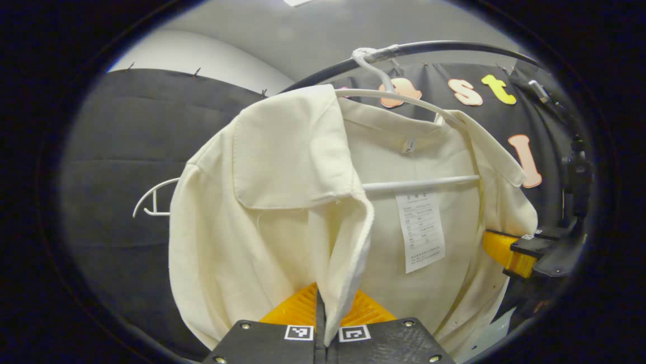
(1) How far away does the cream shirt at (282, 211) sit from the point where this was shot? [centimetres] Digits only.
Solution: 12.4
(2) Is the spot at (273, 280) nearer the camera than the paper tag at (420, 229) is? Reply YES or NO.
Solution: YES
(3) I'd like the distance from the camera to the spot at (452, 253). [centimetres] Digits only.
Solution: 14.5
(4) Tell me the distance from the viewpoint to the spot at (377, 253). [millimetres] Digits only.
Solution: 145
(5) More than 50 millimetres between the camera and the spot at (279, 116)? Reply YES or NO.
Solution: YES
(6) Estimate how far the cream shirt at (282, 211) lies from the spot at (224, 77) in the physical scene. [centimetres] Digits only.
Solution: 176.5
